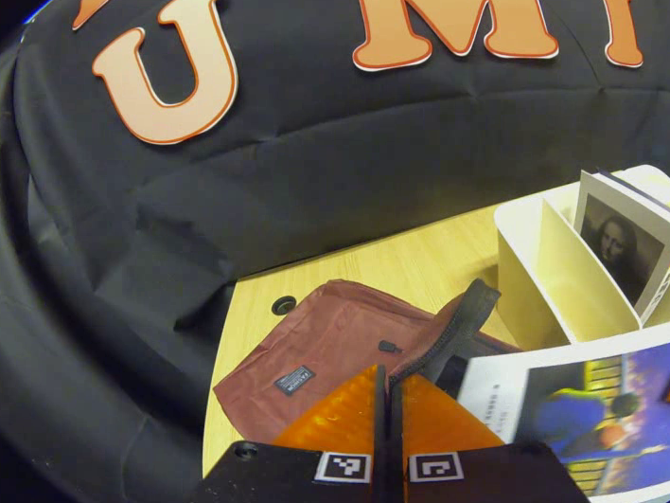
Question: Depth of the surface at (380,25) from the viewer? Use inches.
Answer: 12.8

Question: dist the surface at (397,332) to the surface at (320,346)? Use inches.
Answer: 4.2

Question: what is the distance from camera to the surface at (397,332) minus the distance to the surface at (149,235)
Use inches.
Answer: -7.7

